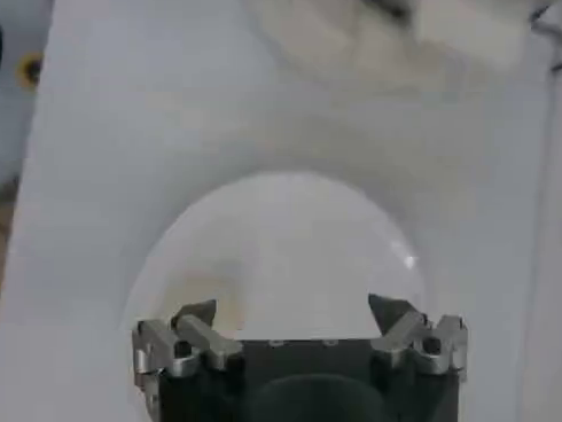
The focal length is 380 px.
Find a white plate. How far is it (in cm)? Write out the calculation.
Location: (274, 248)
Edge pixels: (148, 256), (414, 256)
Size in pixels = 414 − 148 = 266 px
Actual size ≈ 27.2 cm
Depth = focal length × actual size ÷ size in pixels = 380 × 27.2 ÷ 266 = 38.9 cm
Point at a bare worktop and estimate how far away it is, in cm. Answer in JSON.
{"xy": [80, 172], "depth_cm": 33.7}
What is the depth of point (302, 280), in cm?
38.8
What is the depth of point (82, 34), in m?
0.341
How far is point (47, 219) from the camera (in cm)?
32.8
